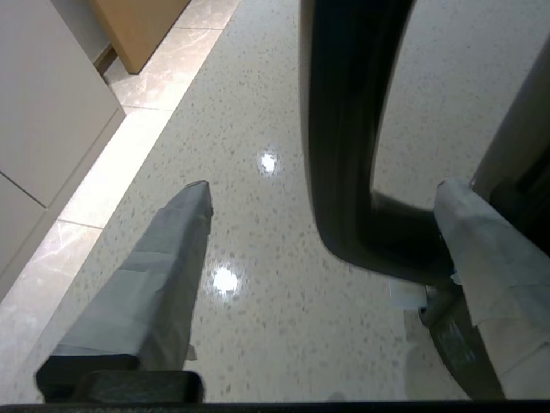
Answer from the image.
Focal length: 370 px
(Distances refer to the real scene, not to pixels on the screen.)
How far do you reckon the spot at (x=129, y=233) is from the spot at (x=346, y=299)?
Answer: 0.16 meters
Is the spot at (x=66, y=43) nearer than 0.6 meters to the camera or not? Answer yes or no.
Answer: no
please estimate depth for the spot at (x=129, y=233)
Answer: 0.27 meters
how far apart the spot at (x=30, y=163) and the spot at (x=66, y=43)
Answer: 0.46 meters
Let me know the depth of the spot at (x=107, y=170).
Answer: 1.57 meters
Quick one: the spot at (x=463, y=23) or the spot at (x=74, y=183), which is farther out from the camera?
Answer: the spot at (x=74, y=183)
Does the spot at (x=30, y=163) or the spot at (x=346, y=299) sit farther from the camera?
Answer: the spot at (x=30, y=163)
